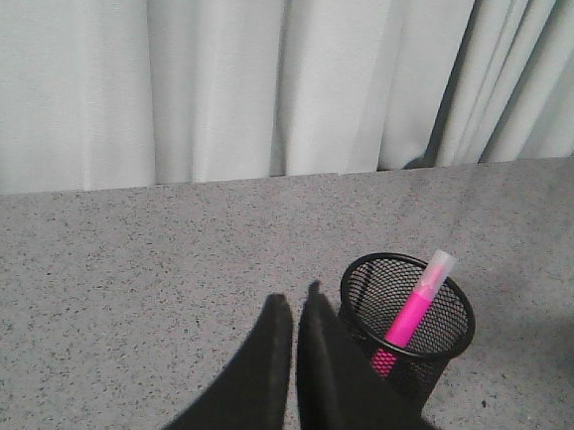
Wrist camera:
**Depth estimate for pixel [321, 91], please. [inches]**
21.0 in

**How far do you reckon pixel [17, 376] is from pixel [321, 91] (inches)?**
14.9 in

**what is distance of pixel [335, 358] to the camera
[inches]**
3.3 in

